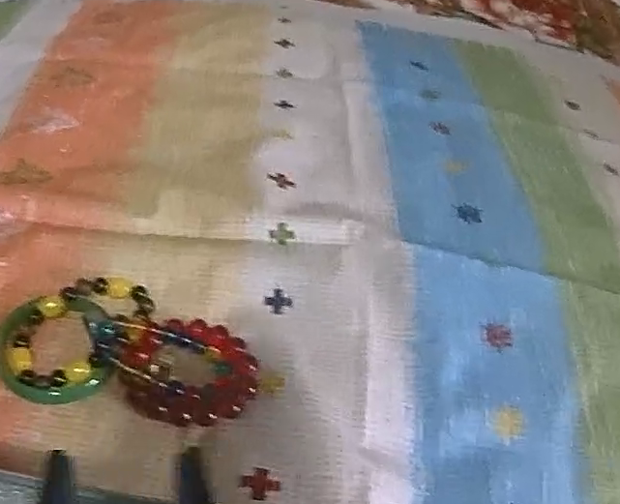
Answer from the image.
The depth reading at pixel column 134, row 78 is five hundred ten millimetres.
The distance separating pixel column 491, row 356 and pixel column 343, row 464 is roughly one hundred twenty-one millimetres.
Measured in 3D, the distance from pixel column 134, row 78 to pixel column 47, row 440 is three hundred fifty-four millimetres.
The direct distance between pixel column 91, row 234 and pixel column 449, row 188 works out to two hundred seventy millimetres.
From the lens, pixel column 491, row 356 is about three hundred forty-six millimetres away.
